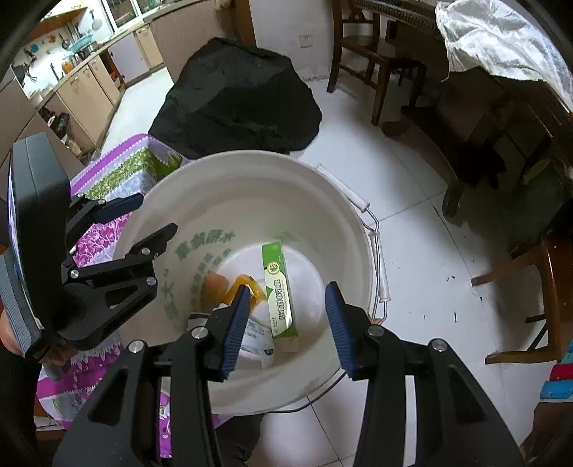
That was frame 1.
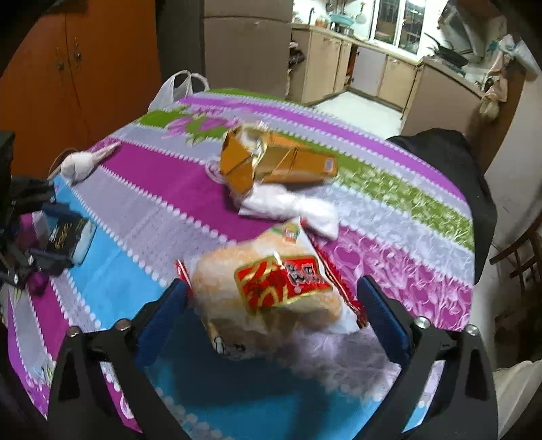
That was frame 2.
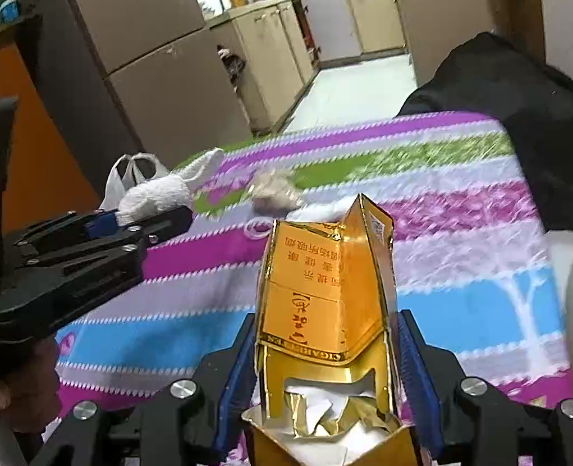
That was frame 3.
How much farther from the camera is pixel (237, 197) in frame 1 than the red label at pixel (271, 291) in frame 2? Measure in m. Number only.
0.180

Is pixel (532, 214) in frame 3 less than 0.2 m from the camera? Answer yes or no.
no

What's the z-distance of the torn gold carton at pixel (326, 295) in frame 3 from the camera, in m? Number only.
0.120

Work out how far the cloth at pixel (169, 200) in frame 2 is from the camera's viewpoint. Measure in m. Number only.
0.177

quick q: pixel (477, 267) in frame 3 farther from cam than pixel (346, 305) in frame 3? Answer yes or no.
yes

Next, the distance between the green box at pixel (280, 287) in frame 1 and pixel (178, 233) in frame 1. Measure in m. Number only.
0.172

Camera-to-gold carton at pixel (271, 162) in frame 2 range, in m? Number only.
0.145

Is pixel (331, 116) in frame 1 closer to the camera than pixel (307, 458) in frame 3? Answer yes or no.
no

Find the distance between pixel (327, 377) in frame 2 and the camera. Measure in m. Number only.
0.096

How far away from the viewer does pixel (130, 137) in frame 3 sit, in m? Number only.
0.936

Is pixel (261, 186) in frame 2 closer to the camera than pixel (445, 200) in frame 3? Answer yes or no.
yes

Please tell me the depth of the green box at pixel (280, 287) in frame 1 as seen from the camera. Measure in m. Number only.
0.335

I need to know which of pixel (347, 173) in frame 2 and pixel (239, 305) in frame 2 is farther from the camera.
pixel (347, 173) in frame 2

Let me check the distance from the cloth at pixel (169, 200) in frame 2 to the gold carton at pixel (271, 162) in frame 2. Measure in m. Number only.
0.103

